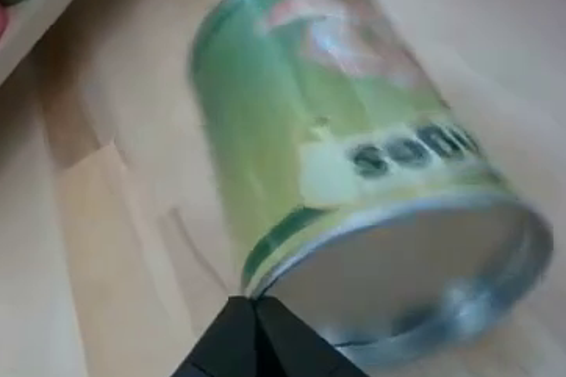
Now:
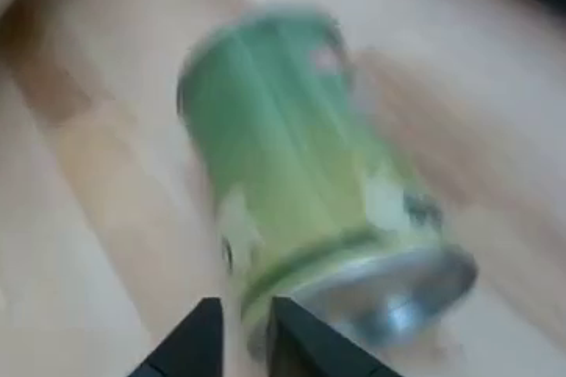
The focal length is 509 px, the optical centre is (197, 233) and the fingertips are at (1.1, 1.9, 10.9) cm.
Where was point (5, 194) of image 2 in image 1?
[9, 234]
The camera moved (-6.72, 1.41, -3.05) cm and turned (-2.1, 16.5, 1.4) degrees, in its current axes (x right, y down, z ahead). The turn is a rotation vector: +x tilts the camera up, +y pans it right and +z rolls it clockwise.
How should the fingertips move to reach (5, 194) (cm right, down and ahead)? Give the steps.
Same point in image 1: (9, 234)
Lens distortion: small
With the camera's turn undone = (9, 234) rotated by (2.1, -16.5, -1.4) degrees = (-184, 221)
Shift in x = -184 - 5 = -189 px
Pixels from centre = -184 - 197 = -381 px
Depth = (focal length * move right - pixels from centre * move ahead) / shift = (509 * (-6.72) - (-381) * (-3.05)) / (-189) = (-3420.48 - 1162.05) / (-189) = -4582.53 / (-189) = 24.2 cm
Right of the camera = (x - centre x) * depth / focal length = (5 - 197) * 24.2 / 509 = -9.1 cm
Down from the camera = (y - centre y) * depth / focal length = (194 - 233) * 24.2 / 509 = -1.9 cm
Offset = (right, down, depth) - fingertips = (-9.1, -1.9, 24.2) - (1.1, 1.9, 10.9) = (-10.2, -3.8, 13.3) cm
Is that point where the fingertips would close? no
